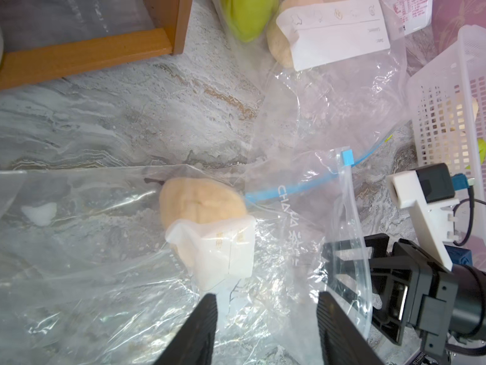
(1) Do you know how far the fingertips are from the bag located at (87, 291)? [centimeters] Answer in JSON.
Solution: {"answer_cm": 19.1}
